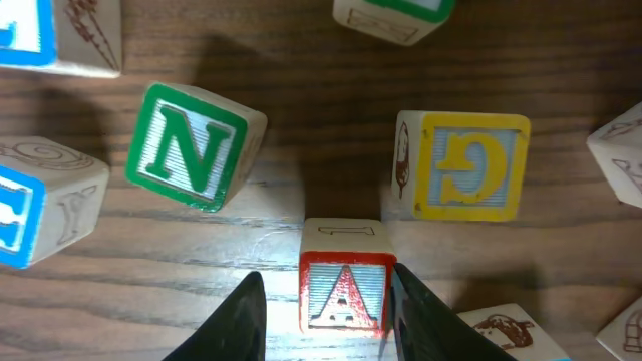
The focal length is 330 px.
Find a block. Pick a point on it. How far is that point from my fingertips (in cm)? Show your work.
Where the fingertips would meet: at (317, 298), depth ~ 9.5 cm
Block: at (459, 149), depth ~ 8.9 cm
Forward = object depth - fingertip depth = 8.9 - 9.5 = -0.6 cm
Right of the fingertips ~ 3.9 cm
Down from the fingertips ~ -4.3 cm
Straight-line distance = sqrt(forward**2 + right**2 + down**2) = sqrt((-0.6)**2 + 3.9**2 + (-4.3)**2) = 5.8 cm
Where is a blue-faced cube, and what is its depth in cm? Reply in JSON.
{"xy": [58, 33], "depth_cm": 8.6}
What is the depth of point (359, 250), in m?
0.097
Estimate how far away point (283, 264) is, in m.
0.130
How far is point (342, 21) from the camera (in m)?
0.108
